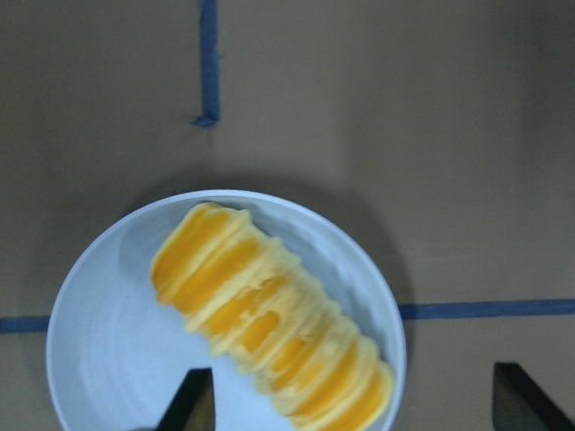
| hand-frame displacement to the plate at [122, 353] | 13 centimeters to the left, 4 centimeters down, 11 centimeters forward. |
